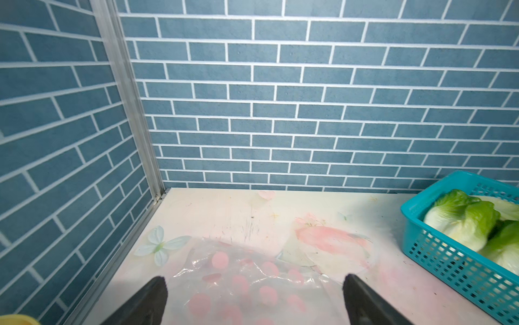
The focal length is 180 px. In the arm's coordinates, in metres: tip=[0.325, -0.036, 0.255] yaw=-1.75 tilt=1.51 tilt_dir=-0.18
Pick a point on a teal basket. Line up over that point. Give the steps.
Teal basket: at (433, 254)
Going straight down, the gripper lands: below the picture
Error right in the picture ≈ 0.349 m
Error up in the picture ≈ 0.168 m
Picture right, in the arm's axes = (cos(yaw), sin(yaw)) = (cos(-1.75), sin(-1.75)) = (-0.178, -0.984)
Picture up, in the arm's axes = (-sin(yaw), cos(yaw)) = (0.984, -0.178)
Move = error right × picture right + error up × picture up = 0.349 × (-0.178, -0.984) + 0.168 × (0.984, -0.178) = (0.103, -0.373) m
Goal = tip + move = (0.325, -0.036) + (0.103, -0.373) = (0.428, -0.409) m
Length of the move = √(0.103² + (-0.373)²) = 0.387 m
Already lined up (within 0.02 m)? 0.387 ≥ 0.02, so no
